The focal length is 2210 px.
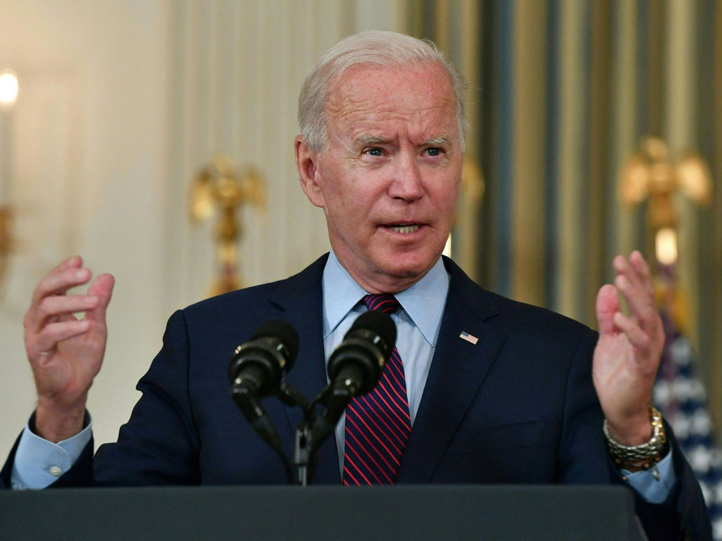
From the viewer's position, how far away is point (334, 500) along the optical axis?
276 centimetres

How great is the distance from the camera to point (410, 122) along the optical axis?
460 centimetres

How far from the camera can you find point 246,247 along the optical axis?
11422 mm

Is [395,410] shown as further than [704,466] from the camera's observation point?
No

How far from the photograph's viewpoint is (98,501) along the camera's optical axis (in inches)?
113

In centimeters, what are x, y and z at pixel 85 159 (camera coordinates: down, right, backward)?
(-57, -143, -1145)

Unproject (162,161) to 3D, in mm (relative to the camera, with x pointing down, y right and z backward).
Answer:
(-562, -1025, -11437)

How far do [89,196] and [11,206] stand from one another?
0.50 metres

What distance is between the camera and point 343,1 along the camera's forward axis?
11.5 metres

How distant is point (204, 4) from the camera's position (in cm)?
1167

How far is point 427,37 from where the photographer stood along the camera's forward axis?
11.1 meters

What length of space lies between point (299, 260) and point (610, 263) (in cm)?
164

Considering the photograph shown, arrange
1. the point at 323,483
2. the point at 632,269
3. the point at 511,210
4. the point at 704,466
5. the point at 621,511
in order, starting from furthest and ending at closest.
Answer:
the point at 511,210
the point at 704,466
the point at 323,483
the point at 632,269
the point at 621,511

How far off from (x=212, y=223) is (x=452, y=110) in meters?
6.67

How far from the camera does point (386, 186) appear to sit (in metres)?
4.60

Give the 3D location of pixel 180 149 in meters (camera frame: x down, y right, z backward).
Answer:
(-0.63, -0.94, -11.48)

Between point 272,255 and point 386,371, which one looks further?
point 272,255

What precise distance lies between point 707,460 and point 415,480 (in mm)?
5242

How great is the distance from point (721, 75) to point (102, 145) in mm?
3195

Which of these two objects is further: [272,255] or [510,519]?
[272,255]

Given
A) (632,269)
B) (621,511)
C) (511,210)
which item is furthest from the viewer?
(511,210)

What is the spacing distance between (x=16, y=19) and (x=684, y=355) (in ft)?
13.5

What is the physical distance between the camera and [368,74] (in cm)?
475
